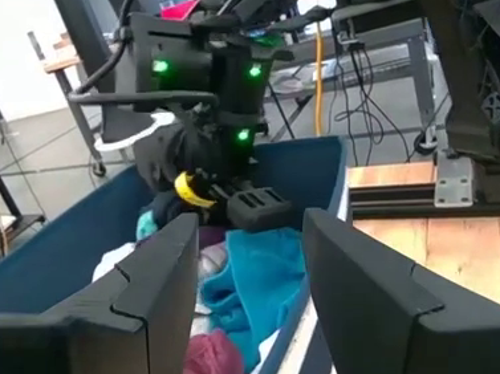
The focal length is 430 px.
Query: The distance from the gripper fingertips to the bin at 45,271 is what? No need to be exact.
Result: About 0.37 m.
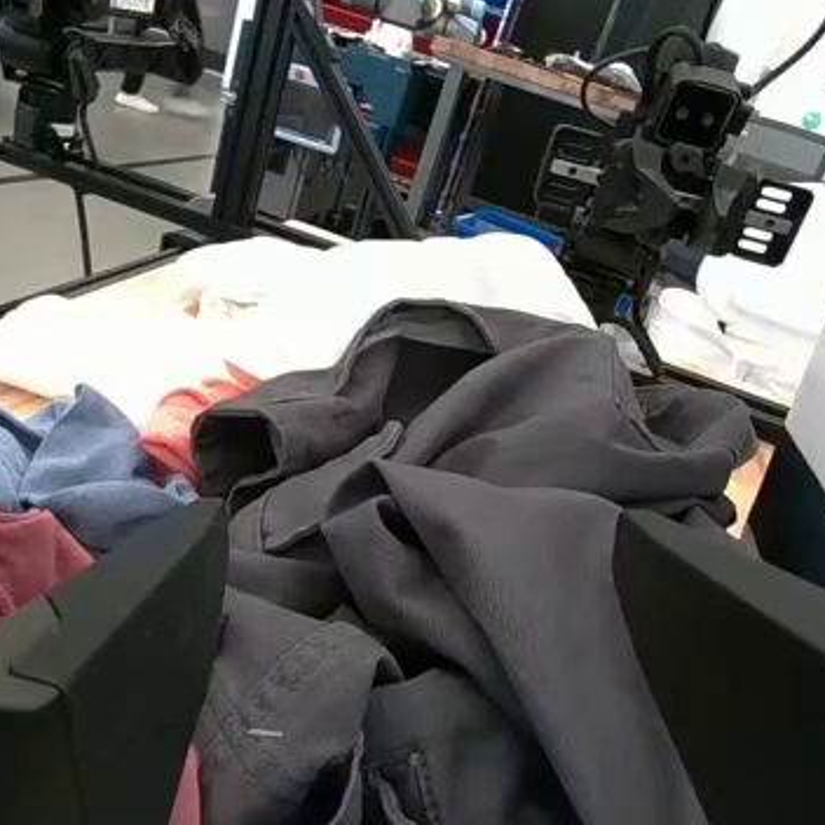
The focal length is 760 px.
Query: The distance from the gripper fingertips to the garment at 167,437 is what? No need to be exact.
Result: About 0.27 m.
